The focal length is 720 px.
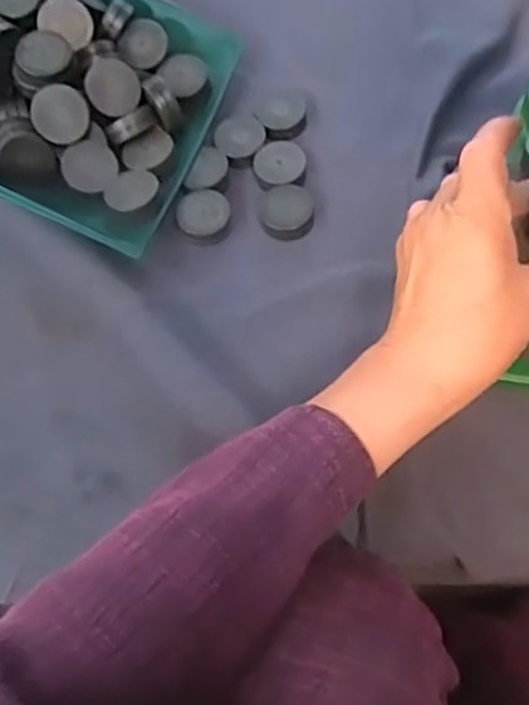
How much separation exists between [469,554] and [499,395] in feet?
0.29

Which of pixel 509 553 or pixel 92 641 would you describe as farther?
pixel 509 553

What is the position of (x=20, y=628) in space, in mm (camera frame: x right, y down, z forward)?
(-90, 102, 269)

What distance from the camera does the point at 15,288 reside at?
44.4 cm

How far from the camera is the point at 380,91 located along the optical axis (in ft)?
1.60

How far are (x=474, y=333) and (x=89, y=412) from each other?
0.22m

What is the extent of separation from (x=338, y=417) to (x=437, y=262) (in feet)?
0.27

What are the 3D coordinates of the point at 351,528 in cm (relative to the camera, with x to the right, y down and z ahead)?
(4.5, 9.1, 36.8)

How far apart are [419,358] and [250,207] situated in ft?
0.63

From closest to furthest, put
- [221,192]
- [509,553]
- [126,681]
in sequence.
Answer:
[126,681]
[509,553]
[221,192]

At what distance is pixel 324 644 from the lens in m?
0.30

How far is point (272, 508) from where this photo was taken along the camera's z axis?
29.6 cm

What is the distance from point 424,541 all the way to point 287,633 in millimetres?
99

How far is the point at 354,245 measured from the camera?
44.1cm

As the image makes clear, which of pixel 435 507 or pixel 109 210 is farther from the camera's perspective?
pixel 109 210

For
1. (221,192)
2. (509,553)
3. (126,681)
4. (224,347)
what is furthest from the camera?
(221,192)

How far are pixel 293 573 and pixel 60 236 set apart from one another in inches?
9.97

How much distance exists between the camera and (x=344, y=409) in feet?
1.03

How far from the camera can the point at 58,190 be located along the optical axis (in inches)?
17.71

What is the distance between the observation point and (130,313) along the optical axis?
0.43 meters

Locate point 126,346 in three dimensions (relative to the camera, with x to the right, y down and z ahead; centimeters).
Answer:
(-7.9, -0.3, 42.2)

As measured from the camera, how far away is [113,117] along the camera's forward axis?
46.0cm

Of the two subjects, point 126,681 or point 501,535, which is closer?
point 126,681
